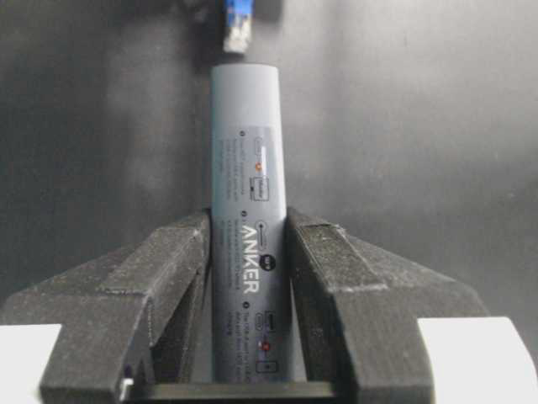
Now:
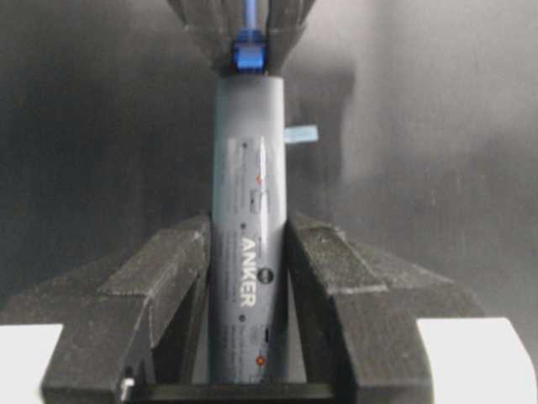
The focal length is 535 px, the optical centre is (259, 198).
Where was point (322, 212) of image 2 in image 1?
hidden
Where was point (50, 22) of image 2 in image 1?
out of view
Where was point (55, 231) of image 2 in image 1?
[32, 142]
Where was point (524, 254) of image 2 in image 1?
[420, 195]
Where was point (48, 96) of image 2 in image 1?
[39, 32]
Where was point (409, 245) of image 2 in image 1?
[329, 180]
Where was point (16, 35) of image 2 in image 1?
out of view
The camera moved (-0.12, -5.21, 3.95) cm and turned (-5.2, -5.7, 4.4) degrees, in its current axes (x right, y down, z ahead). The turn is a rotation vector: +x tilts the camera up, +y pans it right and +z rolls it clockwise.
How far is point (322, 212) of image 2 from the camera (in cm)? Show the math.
In image 1: hidden, so can't triangulate
Depth by eye ≈ 20.4 cm
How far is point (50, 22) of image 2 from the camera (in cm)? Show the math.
In image 1: out of view, so can't triangulate
Depth by eye ≈ 20.9 cm
